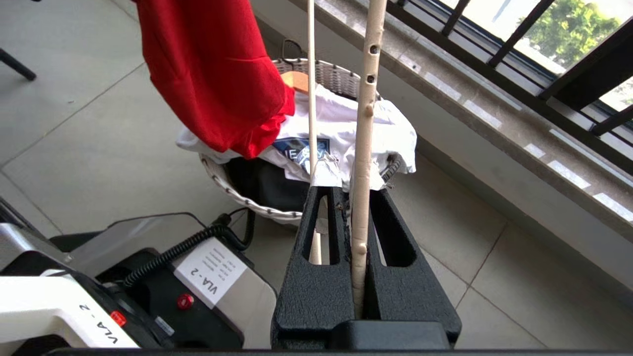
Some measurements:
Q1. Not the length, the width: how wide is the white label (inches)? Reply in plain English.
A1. Looks like 3.9 in.

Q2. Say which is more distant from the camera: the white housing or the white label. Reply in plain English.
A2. I think the white label.

